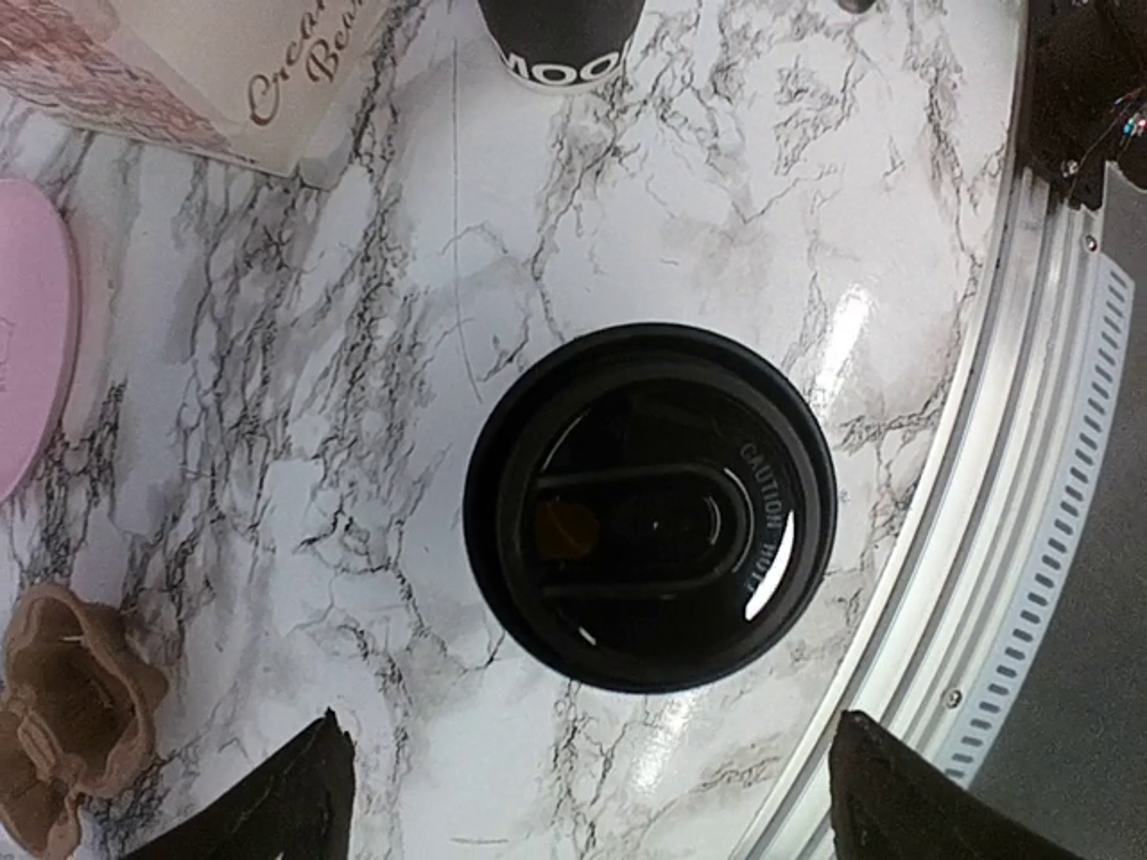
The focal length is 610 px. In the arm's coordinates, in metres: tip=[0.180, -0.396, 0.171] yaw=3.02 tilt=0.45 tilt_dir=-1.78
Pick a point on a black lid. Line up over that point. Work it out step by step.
Black lid: pixel (651, 484)
Where the gripper would land: (583, 683)
Gap right in the picture ≈ 0.015 m
Gap up in the picture ≈ 0.044 m
Picture right, in the arm's axes = (cos(yaw), sin(yaw)) = (cos(3.02), sin(3.02)) = (-0.993, 0.121)
Picture up, in the arm's axes = (-sin(yaw), cos(yaw)) = (-0.121, -0.993)
Move = gap right × picture right + gap up × picture up = 0.015 × (-0.993, 0.121) + 0.044 × (-0.121, -0.993) = (-0.020, -0.042) m
Target = tip + move = (0.180, -0.396) + (-0.020, -0.042) = (0.160, -0.438) m
Length of the move = √((-0.020)² + (-0.042)²) = 0.047 m
Lined up before moving (within 0.02 m)? 0.047 ≥ 0.02, so no
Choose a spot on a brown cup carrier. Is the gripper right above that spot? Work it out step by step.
Brown cup carrier: pixel (101, 753)
Where the gripper would land: (583, 683)
Gap right in the picture ≈ -0.255 m
Gap up in the picture ≈ -0.106 m
Picture right, in the arm's axes = (cos(yaw), sin(yaw)) = (cos(3.02), sin(3.02)) = (-0.993, 0.121)
Picture up, in the arm's axes = (-sin(yaw), cos(yaw)) = (-0.121, -0.993)
Move = gap right × picture right + gap up × picture up = -0.255 × (-0.993, 0.121) + (-0.106) × (-0.121, -0.993) = (0.266, 0.074) m
Target = tip + move = (0.180, -0.396) + (0.266, 0.074) = (0.446, -0.322) m
Length of the move = √(0.266² + 0.074²) = 0.276 m
Lined up (within 0.02 m)? 0.276 ≥ 0.02, so no
